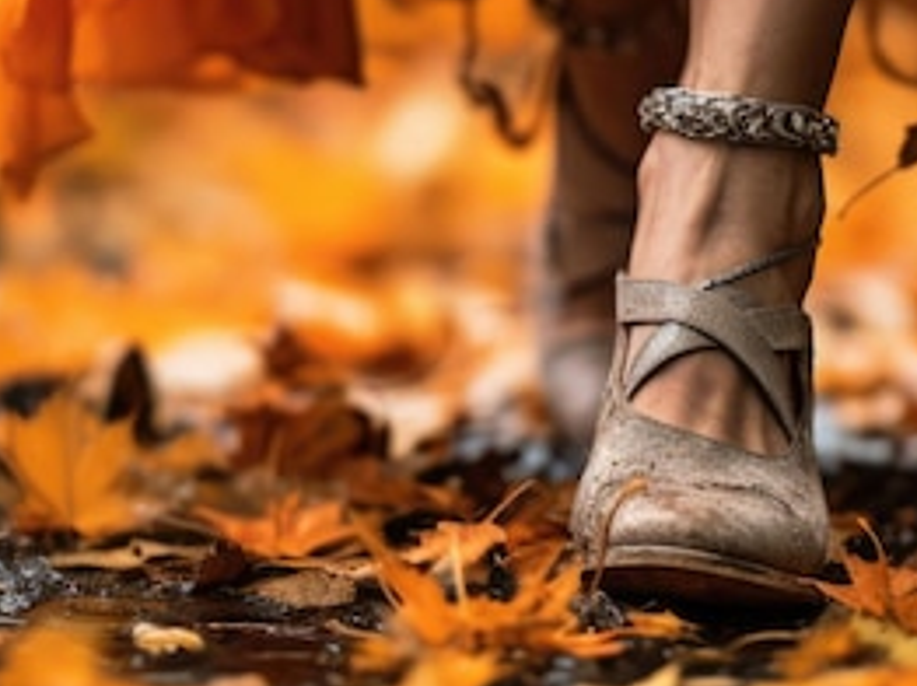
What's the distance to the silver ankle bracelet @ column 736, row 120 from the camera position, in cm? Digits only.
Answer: 132.2
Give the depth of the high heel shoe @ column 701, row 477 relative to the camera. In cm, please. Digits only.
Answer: 128.9
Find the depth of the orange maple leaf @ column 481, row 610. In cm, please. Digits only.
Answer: 122.7
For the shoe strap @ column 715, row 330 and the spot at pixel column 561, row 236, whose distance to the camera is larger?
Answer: spot at pixel column 561, row 236
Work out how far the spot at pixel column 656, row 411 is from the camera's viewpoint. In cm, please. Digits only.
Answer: 131.0
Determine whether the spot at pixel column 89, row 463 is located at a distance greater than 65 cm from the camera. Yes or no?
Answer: yes
